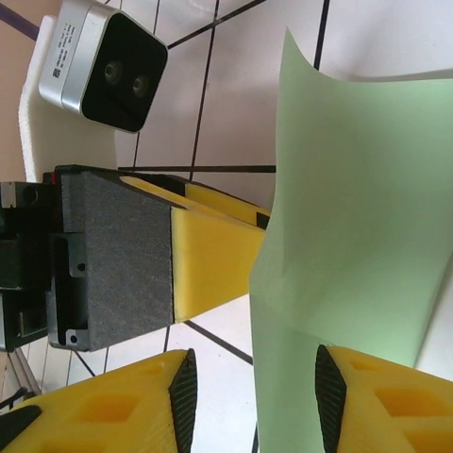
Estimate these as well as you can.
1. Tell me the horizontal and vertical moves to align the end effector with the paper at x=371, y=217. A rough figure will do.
0.05 m right, 0.01 m up.
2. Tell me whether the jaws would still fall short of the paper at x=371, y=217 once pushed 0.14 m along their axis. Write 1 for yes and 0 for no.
0
